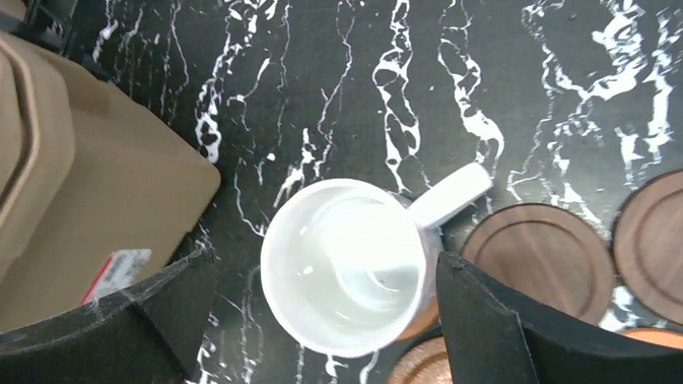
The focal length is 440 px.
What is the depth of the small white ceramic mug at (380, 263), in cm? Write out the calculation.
Actual size ≈ 7.5 cm
Edges: (371, 185), (391, 342)
Size in pixels = √((391 - 371)² + (342 - 185)²) = 158 px
Depth = focal length · actual size / size in pixels = 440 · 7.5 / 158 = 20.9 cm
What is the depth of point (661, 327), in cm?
25.0
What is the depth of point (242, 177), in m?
0.353
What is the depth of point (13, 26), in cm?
23.8
